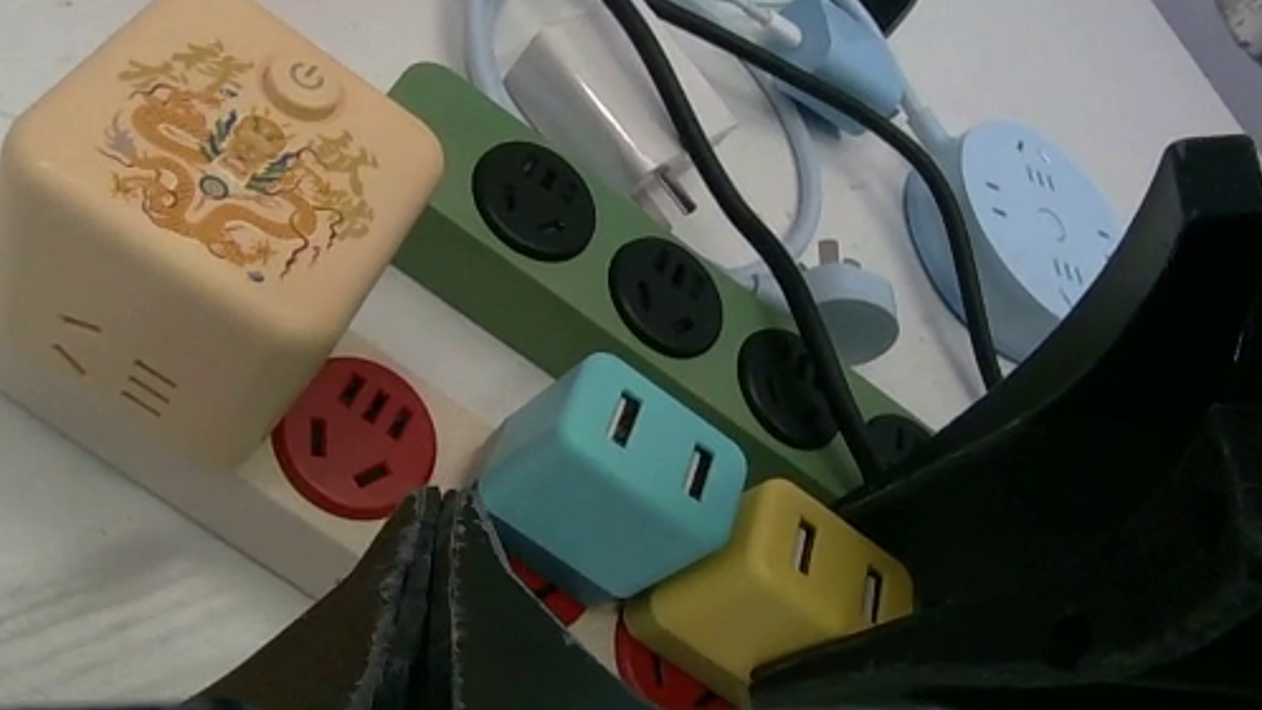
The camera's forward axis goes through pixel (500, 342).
Using a camera-centered coordinate system with x right, y down, z forward, where is the beige cube adapter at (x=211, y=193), in cm? [-4.5, -2.3, 15.3]
Give the position of the green socket strip in the camera frame (x right, y down, z forward), in cm. [1.3, -0.9, 26.0]
